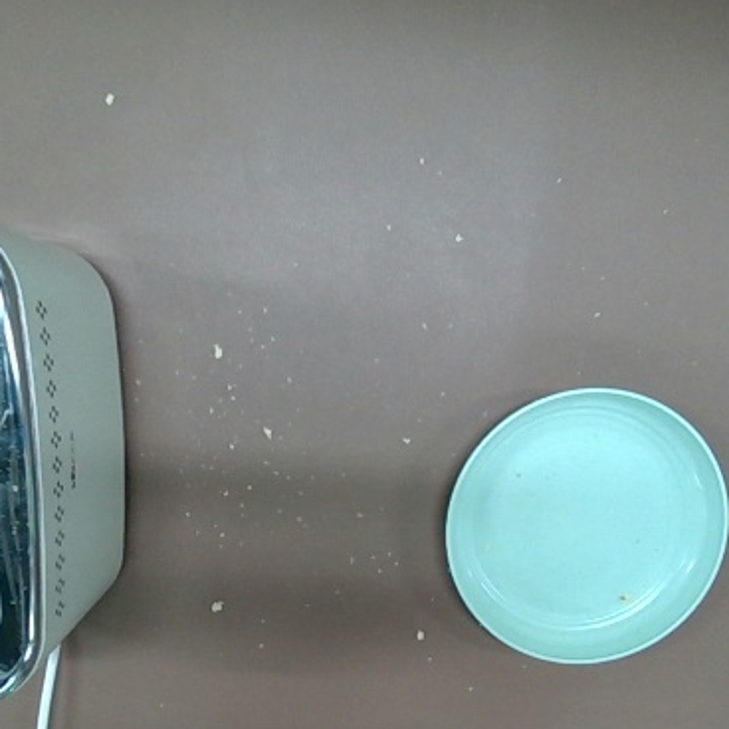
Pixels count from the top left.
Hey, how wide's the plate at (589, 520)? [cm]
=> 19.9 centimeters wide.
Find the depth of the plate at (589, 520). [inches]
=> I'd say 21.6 inches.
